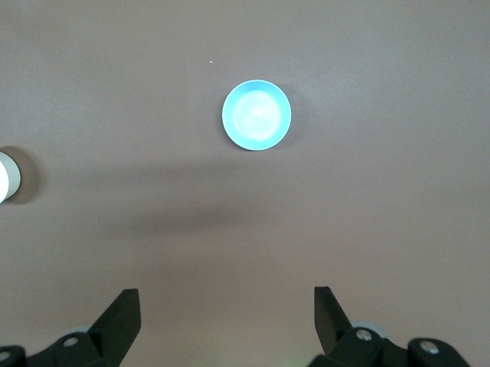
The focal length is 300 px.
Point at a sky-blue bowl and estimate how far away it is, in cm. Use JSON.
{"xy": [256, 115], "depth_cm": 55.0}
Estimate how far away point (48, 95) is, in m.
0.560
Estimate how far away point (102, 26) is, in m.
0.533
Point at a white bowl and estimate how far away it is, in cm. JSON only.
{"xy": [7, 186], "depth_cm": 53.9}
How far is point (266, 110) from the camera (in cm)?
54.7
